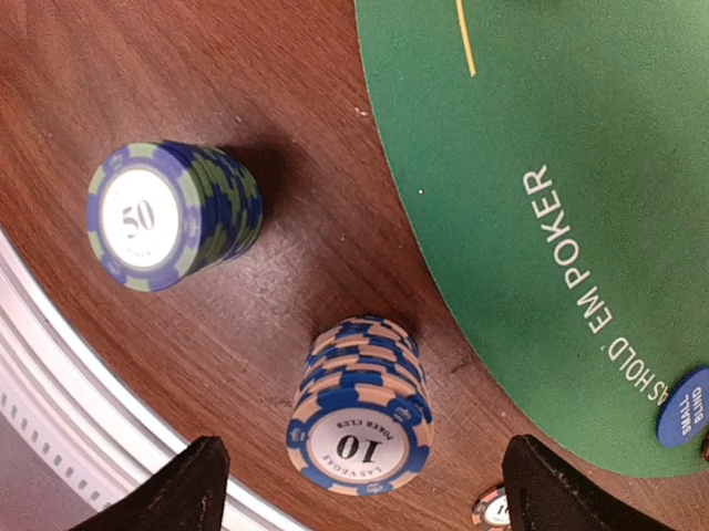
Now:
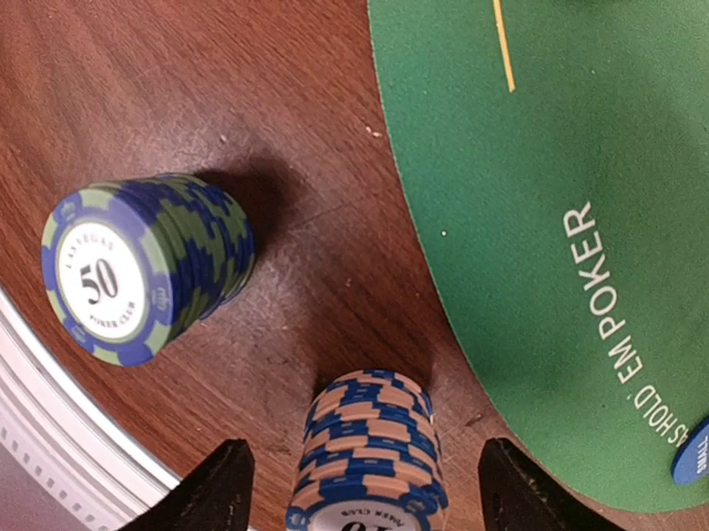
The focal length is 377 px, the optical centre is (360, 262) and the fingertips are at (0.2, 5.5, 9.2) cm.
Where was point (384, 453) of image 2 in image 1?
[373, 367]
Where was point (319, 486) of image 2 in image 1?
[317, 396]
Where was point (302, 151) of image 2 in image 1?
[304, 128]
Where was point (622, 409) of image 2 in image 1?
[597, 360]
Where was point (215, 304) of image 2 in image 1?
[230, 251]
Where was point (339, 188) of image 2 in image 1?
[334, 157]
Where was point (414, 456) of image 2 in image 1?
[400, 372]
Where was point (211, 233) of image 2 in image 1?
[230, 185]
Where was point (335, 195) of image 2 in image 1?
[330, 163]
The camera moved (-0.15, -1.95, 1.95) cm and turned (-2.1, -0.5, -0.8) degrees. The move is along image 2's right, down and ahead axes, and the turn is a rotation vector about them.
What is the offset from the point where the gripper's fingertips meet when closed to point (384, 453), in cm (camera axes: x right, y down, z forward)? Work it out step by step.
In image 1: (373, 367)
Lens distortion: too large to triangulate
Depth ≈ 7.9 cm
Right of the camera ≈ 0.6 cm
Down from the camera ≈ 4.4 cm
Offset = (right, down, depth) − fingertips = (0.6, 4.4, 7.9) − (0.2, 5.5, 9.2) = (0.4, -1.1, -1.3) cm
Is that point where the fingertips would close? maybe
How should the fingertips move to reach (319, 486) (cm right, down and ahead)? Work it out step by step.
In image 1: (317, 396)
Lens distortion: too large to triangulate
Depth ≈ 7.4 cm
Right of the camera ≈ -0.9 cm
Down from the camera ≈ 5.0 cm
Offset = (right, down, depth) − fingertips = (-0.9, 5.0, 7.4) − (0.2, 5.5, 9.2) = (-1.1, -0.5, -1.8) cm
Is that point where the fingertips would close? maybe
